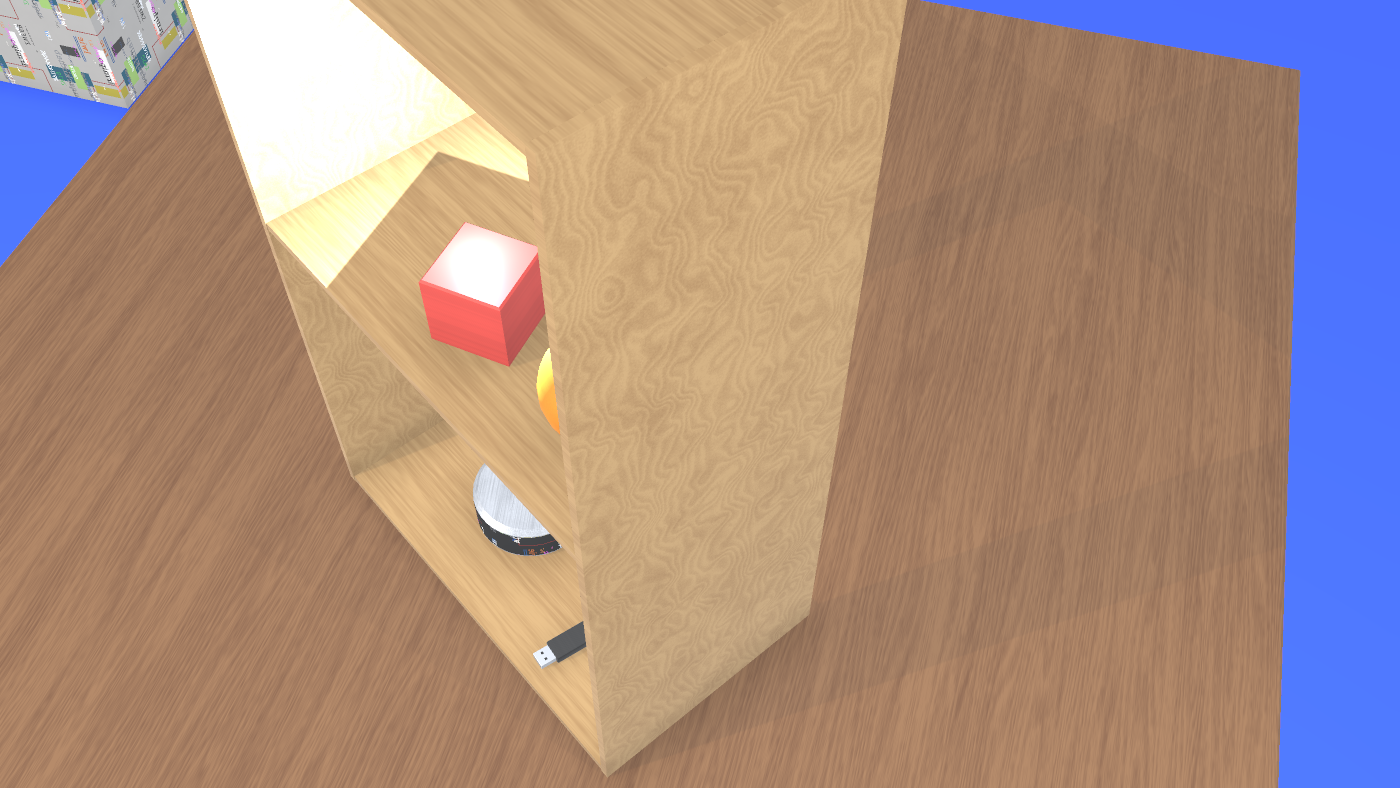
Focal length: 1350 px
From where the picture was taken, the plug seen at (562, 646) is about 948 mm away.
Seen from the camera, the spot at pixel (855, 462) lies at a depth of 1061 mm.
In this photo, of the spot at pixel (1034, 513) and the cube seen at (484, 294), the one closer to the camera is the cube seen at (484, 294).
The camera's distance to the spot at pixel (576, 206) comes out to 492 mm.
